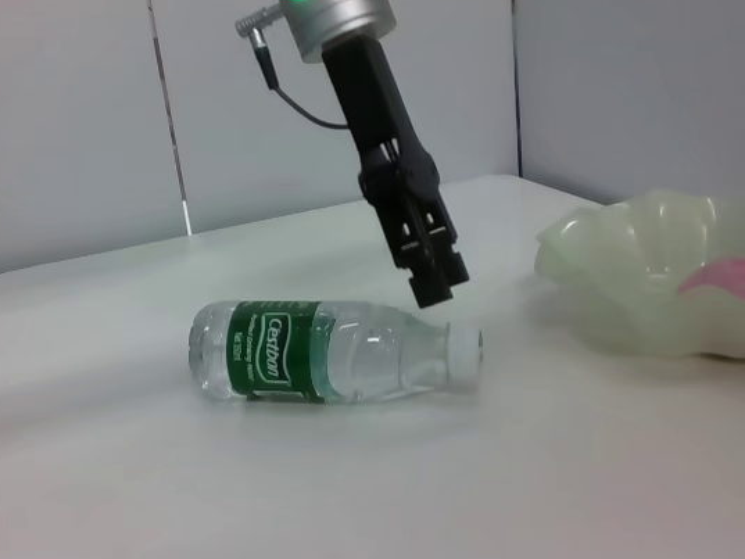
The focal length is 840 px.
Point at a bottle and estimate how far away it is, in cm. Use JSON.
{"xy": [311, 351], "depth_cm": 49.4}
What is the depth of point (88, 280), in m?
0.806
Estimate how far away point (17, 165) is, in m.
0.870
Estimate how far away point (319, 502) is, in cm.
42.0
